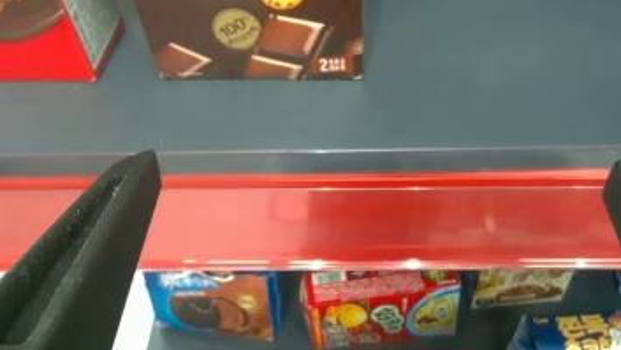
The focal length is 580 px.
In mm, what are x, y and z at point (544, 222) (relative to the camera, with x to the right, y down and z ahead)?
(88, 18, 211)

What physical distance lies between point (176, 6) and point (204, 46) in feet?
0.062

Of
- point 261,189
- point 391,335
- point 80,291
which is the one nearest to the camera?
point 80,291

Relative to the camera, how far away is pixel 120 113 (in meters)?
0.233

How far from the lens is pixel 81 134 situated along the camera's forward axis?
8.85 inches

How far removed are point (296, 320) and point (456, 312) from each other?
15.9cm

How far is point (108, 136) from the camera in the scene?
0.224 meters

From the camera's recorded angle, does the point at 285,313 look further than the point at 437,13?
Yes

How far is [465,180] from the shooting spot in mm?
207

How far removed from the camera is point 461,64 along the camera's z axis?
242 millimetres

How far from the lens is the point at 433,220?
214 mm

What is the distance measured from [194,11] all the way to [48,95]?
0.074 meters

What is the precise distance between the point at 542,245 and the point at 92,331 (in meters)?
0.174

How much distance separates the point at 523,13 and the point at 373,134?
0.107 meters

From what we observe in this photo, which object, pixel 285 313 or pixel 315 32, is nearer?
pixel 315 32

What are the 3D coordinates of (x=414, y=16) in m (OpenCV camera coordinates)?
(0.048, -0.073, 0.267)

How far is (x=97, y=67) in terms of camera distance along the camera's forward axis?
0.248 meters

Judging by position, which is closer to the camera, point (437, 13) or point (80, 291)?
point (80, 291)

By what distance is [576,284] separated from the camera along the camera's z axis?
0.571 metres

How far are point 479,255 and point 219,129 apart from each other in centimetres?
11.1

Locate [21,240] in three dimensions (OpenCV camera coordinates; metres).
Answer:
(-0.115, 0.026, 0.232)

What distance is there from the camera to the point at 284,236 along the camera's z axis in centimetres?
22.1

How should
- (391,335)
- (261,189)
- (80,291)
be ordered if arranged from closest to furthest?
1. (80,291)
2. (261,189)
3. (391,335)
